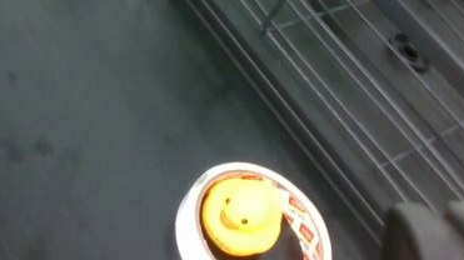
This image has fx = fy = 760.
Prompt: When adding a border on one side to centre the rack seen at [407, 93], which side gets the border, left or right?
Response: Right.

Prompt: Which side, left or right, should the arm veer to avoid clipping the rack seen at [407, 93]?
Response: Left.

